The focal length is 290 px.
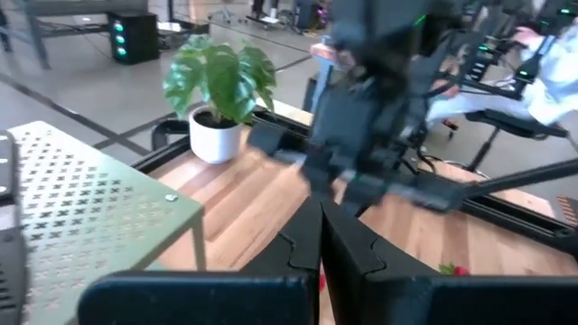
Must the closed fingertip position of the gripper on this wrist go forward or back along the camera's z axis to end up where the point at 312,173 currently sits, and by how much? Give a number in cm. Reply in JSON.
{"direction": "forward", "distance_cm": 13.9}

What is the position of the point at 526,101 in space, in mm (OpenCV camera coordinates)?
(1152, -309, 1408)

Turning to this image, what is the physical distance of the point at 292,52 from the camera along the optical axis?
177.87 inches

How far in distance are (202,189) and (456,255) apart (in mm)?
435

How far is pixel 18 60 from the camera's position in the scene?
2.823m

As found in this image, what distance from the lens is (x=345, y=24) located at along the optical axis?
0.662ft

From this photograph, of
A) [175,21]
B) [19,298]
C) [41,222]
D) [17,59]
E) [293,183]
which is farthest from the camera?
[175,21]

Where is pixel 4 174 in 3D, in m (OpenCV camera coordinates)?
(-0.236, 0.008, 0.238)

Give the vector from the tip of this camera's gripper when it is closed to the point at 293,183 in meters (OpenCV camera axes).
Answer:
(-0.006, 0.017, 0.448)

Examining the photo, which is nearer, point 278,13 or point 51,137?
point 51,137

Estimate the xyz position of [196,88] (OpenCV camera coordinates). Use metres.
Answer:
(-0.143, -0.115, 0.441)

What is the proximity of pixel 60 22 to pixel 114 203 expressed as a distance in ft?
13.029

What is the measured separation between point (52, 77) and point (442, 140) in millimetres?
3724

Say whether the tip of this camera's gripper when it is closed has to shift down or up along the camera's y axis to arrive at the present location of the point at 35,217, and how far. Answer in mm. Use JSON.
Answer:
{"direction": "down", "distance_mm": 21}

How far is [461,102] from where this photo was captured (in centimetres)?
153.3

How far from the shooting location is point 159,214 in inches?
9.65

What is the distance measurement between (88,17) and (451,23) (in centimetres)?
416.8

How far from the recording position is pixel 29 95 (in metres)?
2.374

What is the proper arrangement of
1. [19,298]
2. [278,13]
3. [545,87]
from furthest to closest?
[278,13], [545,87], [19,298]

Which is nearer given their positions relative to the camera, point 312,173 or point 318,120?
point 318,120

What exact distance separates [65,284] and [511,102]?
1.836 meters

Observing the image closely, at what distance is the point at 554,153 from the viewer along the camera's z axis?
2.983 m

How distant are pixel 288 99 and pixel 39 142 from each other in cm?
287.0

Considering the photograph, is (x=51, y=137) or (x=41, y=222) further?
(x=51, y=137)

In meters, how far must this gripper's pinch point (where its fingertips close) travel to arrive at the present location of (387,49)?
0.153

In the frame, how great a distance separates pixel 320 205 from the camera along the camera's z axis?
98 mm

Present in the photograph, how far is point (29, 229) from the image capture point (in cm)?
21.0
